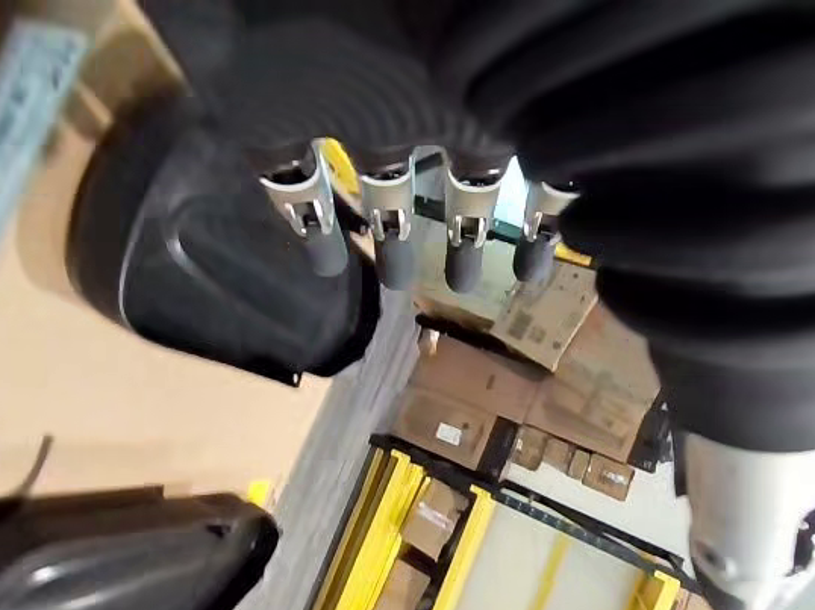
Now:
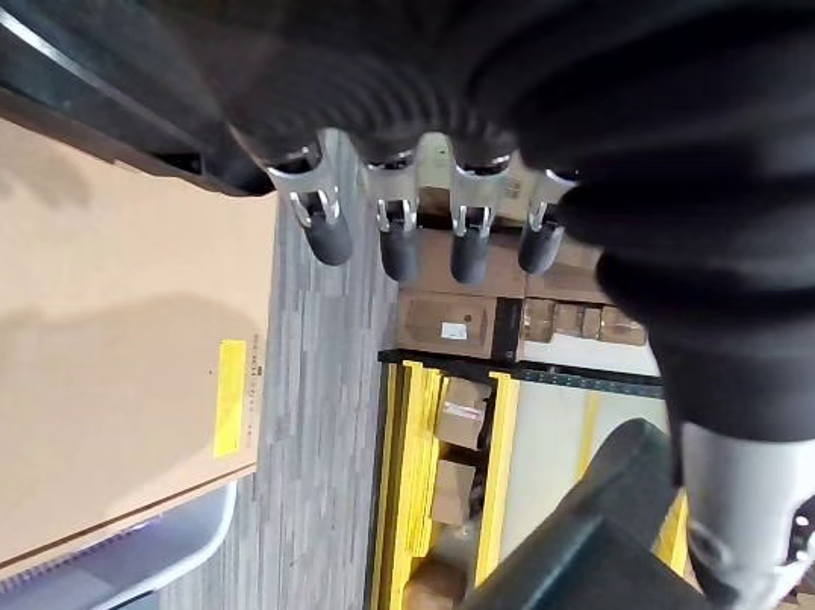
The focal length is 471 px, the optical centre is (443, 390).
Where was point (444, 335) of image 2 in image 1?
[438, 435]
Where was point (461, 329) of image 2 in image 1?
[456, 434]
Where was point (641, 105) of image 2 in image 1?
on the gripper
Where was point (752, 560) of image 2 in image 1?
on the gripper
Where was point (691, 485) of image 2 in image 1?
on the gripper
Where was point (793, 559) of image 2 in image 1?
on the gripper
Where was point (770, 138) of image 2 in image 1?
on the gripper
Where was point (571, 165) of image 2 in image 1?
on the gripper
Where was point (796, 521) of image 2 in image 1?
on the gripper
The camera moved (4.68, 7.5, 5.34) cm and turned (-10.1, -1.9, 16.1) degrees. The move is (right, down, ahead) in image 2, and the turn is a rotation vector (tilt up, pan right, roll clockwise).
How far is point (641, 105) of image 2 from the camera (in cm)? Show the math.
Same point in image 1: it moves with the camera, so can't triangulate
Depth by eye ≈ 4.9 cm
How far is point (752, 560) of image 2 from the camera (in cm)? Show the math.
Same point in image 1: it moves with the camera, so can't triangulate
Depth by eye ≈ 7.9 cm
